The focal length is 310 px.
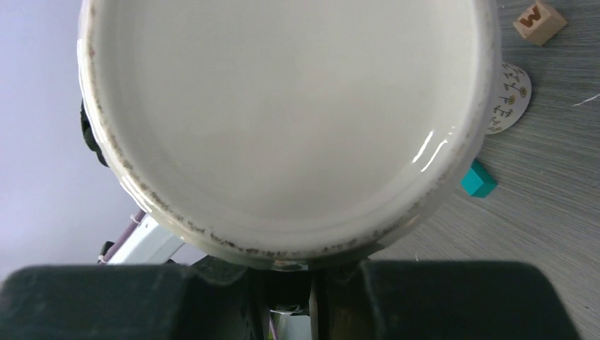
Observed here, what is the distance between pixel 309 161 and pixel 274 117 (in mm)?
14

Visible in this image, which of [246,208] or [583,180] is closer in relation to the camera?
[246,208]

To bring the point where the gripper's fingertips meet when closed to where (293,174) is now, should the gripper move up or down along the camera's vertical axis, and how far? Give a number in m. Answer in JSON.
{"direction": "up", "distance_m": 0.018}

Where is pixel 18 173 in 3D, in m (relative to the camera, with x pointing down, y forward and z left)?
(-0.001, 0.590, 0.541)

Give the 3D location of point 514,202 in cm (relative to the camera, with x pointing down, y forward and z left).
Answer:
(3.4, 35.0, -25.1)

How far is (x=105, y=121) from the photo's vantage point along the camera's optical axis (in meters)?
0.07

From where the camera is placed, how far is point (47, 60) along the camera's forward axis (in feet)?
1.87

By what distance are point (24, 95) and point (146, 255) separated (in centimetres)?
46.2

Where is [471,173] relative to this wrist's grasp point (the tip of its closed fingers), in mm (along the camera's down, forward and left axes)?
(-19, 229, -221)

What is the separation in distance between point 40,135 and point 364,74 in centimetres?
72.8

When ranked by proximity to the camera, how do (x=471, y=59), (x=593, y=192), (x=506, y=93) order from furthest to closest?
1. (x=506, y=93)
2. (x=593, y=192)
3. (x=471, y=59)

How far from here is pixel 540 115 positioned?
336 millimetres

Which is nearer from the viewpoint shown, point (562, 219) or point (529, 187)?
point (562, 219)

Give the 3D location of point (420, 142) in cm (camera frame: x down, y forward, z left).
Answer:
(-0.8, 7.7, -3.1)

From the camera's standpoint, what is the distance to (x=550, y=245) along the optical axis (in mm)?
311

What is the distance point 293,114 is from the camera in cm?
7.6

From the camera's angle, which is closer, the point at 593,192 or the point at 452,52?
the point at 452,52

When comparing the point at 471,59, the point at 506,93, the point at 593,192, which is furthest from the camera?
the point at 506,93

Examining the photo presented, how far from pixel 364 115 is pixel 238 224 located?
41 millimetres

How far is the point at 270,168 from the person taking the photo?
0.08m

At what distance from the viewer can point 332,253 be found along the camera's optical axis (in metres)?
0.07

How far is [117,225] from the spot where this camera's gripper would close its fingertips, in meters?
0.67

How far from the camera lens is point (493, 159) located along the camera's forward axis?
0.38 m

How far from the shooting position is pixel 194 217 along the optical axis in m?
0.07

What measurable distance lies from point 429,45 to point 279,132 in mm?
44

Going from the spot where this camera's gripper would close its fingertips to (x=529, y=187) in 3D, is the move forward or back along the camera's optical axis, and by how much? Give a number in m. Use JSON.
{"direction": "forward", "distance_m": 0.187}

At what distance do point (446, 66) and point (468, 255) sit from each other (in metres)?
0.39
